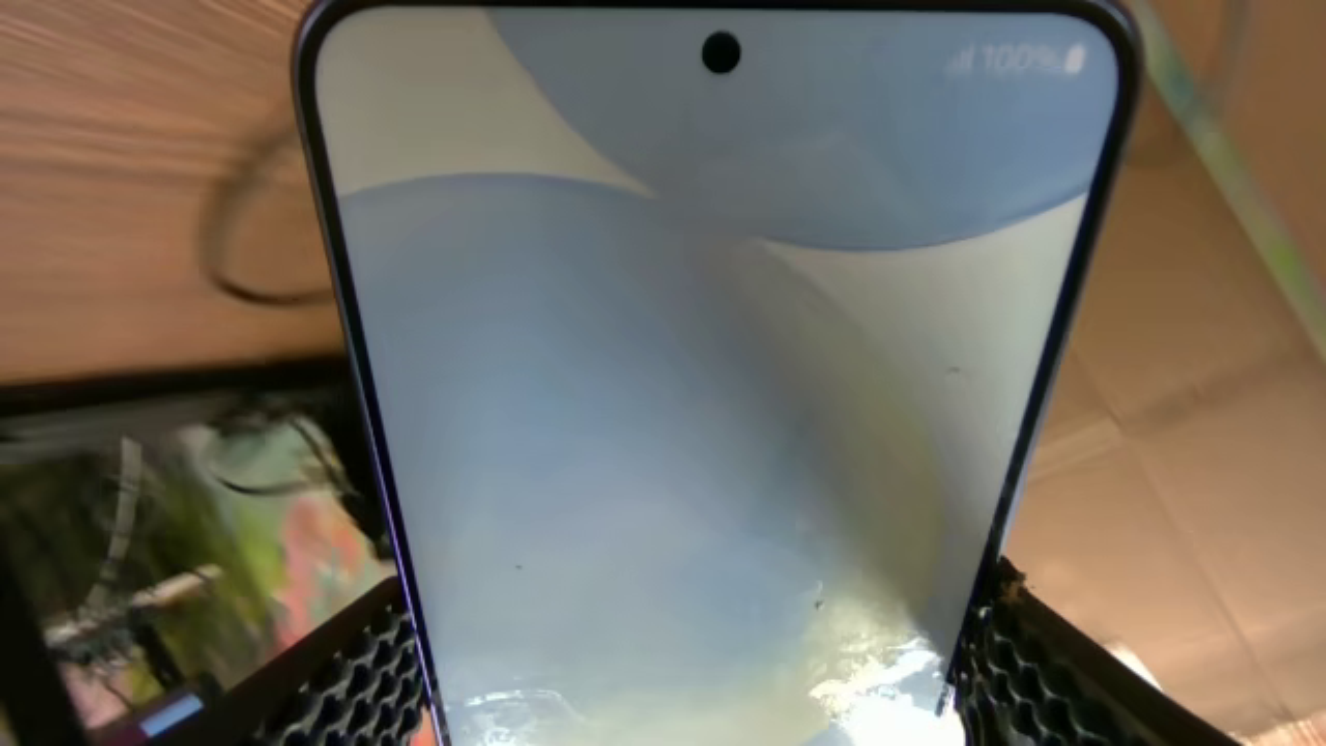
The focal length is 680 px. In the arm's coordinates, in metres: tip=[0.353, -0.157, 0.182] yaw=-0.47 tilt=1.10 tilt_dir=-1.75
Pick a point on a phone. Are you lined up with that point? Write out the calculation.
Phone: pixel (711, 226)
Spot straight below the gripper: (657, 612)
Offset right in the picture ≈ 0.025 m
Offset up in the picture ≈ 0.036 m
Picture right, in the arm's axes = (cos(yaw), sin(yaw)) = (cos(-0.47), sin(-0.47)) = (0.892, -0.453)
Picture up, in the arm's axes = (-sin(yaw), cos(yaw)) = (0.453, 0.892)
Move = offset right × picture right + offset up × picture up = 0.025 × (0.892, -0.453) + 0.036 × (0.453, 0.892) = (0.039, 0.021) m
New position = tip + move = (0.353, -0.157) + (0.039, 0.021) = (0.392, -0.136) m
Length of the move = √(0.039² + 0.021²) = 0.044 m
Lined up (within 0.02 m)? 0.044 ≥ 0.02, so no
